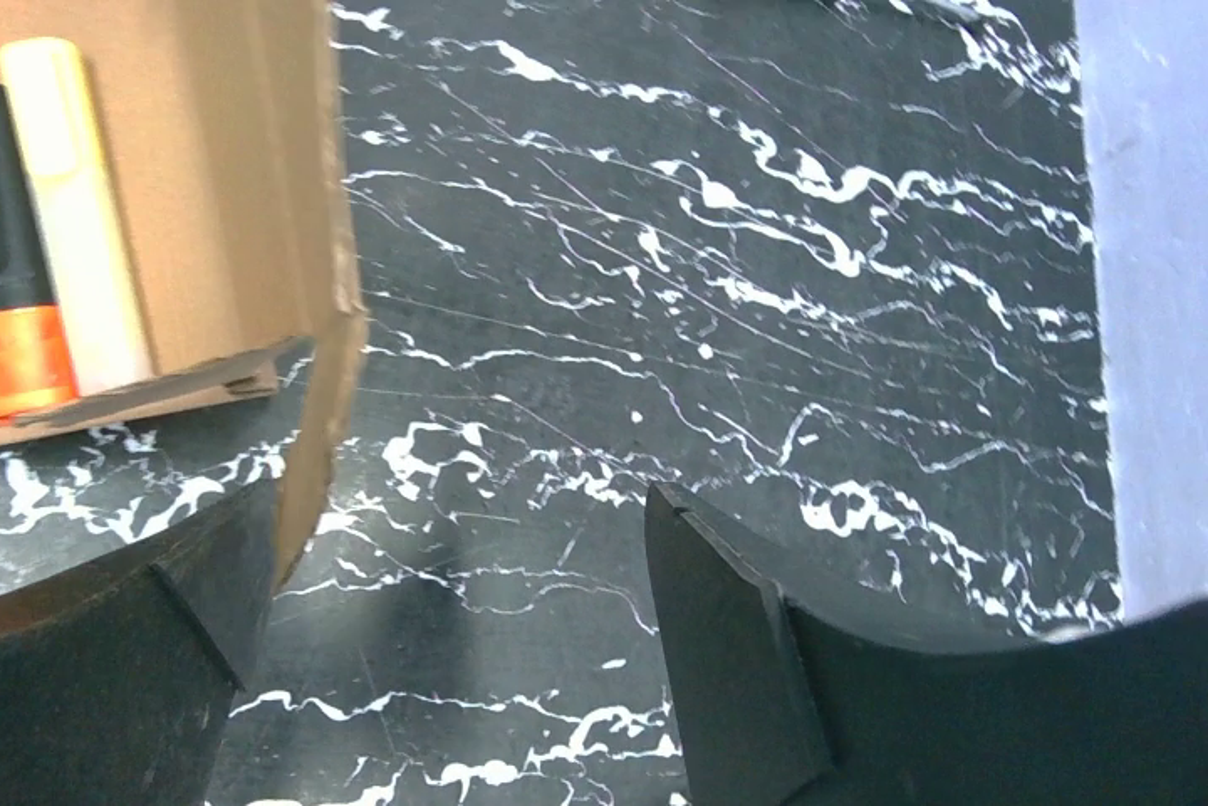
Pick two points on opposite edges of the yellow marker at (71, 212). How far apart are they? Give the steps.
True size ≈ 2.3 cm
Opposite edges: (39, 221), (115, 202)
Apparent size = √((115 - 39)² + (221 - 202)²) = 78 px
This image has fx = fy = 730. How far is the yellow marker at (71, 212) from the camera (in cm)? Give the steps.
Depth = focal length · true size / apparent size = 730 · 2.3 / 78 = 21.5 cm
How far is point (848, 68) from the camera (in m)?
0.395
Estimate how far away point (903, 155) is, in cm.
39.5
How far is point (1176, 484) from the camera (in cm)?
36.8
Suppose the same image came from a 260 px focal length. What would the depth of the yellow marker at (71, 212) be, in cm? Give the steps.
Depth = focal length · true size / apparent size = 260 · 2.3 / 78 = 7.7 cm
